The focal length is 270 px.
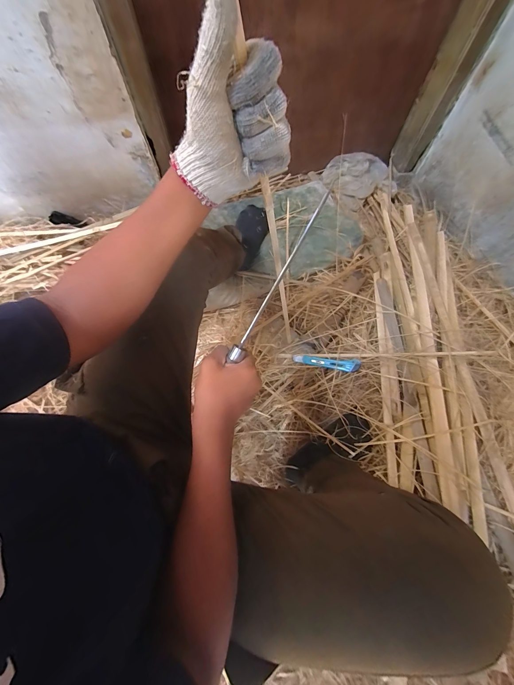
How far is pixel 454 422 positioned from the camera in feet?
1.761

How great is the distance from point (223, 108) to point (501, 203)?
0.832 meters

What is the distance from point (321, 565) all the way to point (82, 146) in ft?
3.450

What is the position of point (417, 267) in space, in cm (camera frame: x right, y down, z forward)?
(43.4, -20.4, 72.7)

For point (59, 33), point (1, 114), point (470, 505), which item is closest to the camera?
point (470, 505)

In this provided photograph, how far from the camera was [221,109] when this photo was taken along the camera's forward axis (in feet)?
0.757

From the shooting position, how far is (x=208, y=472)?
0.317 m

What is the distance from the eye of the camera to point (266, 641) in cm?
26.6

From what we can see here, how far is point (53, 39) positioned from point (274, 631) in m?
1.044

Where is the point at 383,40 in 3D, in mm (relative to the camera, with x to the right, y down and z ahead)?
(334, -799, 711)

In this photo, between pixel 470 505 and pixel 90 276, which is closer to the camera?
pixel 90 276

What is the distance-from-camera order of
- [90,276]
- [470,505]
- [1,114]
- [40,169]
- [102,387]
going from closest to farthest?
[90,276] → [102,387] → [470,505] → [1,114] → [40,169]

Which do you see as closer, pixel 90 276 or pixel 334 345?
pixel 90 276

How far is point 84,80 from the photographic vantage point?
2.019ft

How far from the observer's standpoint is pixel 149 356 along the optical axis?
0.423m

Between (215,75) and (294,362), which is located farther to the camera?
(294,362)

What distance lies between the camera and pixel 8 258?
819mm

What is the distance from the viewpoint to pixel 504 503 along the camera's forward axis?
50.7 centimetres

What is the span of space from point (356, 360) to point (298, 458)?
0.886 feet

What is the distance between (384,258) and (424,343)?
0.304 metres

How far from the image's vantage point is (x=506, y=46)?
2.080ft

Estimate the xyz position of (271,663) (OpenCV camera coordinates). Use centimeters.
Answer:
(1.4, 32.3, 26.9)

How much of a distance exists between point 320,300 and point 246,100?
62.4 cm
